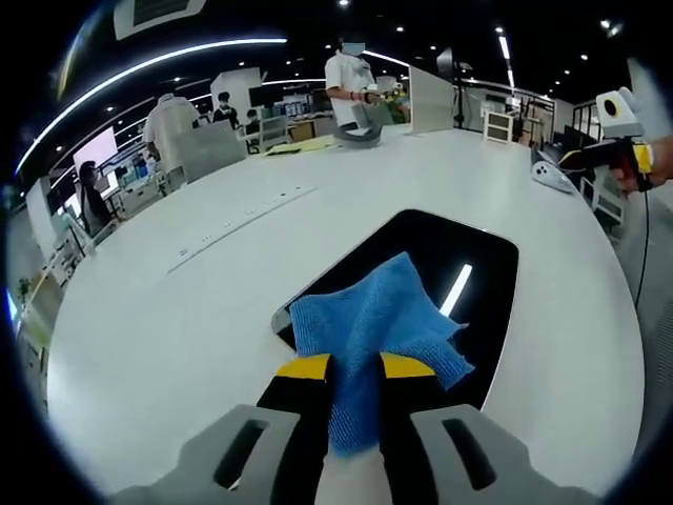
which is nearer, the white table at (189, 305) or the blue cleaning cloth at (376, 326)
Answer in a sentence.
Between the white table at (189, 305) and the blue cleaning cloth at (376, 326), the one more in the foreground is the blue cleaning cloth.
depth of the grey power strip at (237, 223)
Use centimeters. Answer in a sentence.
The range from the camera to the grey power strip at (237, 223) is 31.1cm.
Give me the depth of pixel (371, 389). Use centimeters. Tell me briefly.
The depth of pixel (371, 389) is 9.9cm.
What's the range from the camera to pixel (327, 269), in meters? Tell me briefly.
Looking through the camera, pixel (327, 269) is about 0.211m away.
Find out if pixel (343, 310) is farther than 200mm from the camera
No.
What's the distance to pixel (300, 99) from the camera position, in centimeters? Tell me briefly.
The camera is separated from pixel (300, 99) by 490.6cm.
